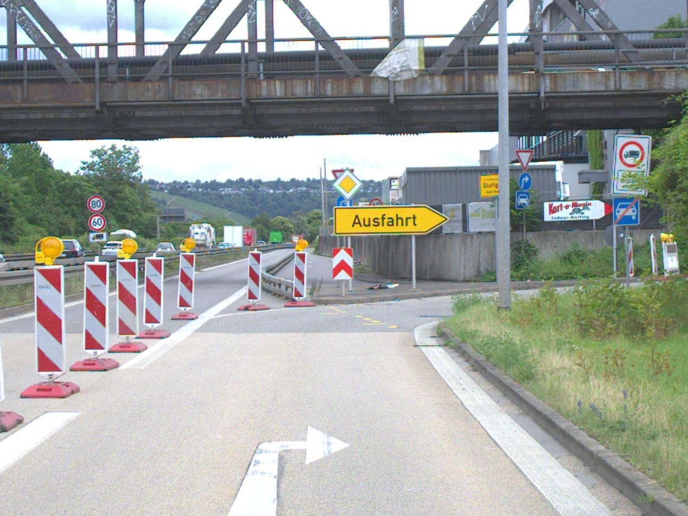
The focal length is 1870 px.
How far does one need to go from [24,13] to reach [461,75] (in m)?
19.0

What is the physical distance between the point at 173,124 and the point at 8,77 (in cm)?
605

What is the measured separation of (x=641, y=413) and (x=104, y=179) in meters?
50.6

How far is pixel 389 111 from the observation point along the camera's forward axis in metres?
65.6

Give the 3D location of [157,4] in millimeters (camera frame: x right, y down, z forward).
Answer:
(-7173, -9655, 71676)

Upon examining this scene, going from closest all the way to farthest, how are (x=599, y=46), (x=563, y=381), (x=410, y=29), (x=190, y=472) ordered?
(x=190, y=472) → (x=563, y=381) → (x=410, y=29) → (x=599, y=46)

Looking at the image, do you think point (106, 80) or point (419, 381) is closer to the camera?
point (419, 381)

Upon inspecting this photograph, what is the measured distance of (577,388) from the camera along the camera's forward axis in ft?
54.3

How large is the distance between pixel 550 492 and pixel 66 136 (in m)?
61.8

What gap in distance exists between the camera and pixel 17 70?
69887mm

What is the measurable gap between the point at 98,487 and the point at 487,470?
267cm

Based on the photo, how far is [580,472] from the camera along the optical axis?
41.1 feet

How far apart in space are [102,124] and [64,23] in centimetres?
740

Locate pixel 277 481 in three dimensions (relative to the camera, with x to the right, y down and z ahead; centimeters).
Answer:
(-43, 142, 1202)

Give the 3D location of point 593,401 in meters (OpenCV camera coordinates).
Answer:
(2.07, 1.18, 15.56)

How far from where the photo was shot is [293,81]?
63.3 m

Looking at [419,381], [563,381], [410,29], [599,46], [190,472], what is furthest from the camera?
[599,46]

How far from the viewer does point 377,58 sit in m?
68.7

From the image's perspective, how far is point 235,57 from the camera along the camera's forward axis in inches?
2708

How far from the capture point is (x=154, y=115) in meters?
68.3

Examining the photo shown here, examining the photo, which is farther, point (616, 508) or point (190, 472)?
point (190, 472)

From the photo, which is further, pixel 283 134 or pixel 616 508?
pixel 283 134

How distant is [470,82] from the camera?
6283 cm
